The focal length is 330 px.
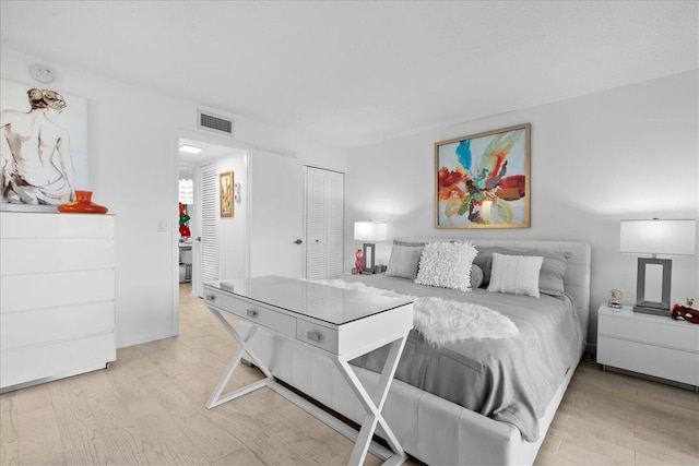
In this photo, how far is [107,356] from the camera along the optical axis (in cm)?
256

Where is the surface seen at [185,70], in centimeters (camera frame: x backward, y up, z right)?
(-274, 137, -138)

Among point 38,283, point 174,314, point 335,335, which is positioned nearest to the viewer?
point 335,335

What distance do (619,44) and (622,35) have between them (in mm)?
118

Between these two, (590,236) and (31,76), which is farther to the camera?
(590,236)

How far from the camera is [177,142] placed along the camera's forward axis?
131 inches

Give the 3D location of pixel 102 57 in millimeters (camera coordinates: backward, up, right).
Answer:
(-2557, 1376, -1935)

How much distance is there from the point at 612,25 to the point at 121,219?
4034mm

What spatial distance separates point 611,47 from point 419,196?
232cm

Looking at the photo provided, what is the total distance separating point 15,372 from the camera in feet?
7.20

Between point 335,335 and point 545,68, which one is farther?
point 545,68

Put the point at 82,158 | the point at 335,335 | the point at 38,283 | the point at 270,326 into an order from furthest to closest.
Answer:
the point at 82,158 > the point at 38,283 > the point at 270,326 > the point at 335,335

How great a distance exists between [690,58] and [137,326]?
5081mm

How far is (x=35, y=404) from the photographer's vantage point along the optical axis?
2.07 m

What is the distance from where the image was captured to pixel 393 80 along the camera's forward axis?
2.87 meters

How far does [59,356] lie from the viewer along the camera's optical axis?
2.36 m

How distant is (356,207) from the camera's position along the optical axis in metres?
5.07

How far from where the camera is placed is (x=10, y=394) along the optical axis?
7.16 ft

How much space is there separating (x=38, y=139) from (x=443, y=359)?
3309 mm

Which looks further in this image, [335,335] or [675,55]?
[675,55]

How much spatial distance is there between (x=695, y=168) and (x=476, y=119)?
188 centimetres

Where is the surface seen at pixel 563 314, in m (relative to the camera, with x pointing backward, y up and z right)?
(-2.36, -0.59, 1.54)

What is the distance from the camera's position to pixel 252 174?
3.91 m
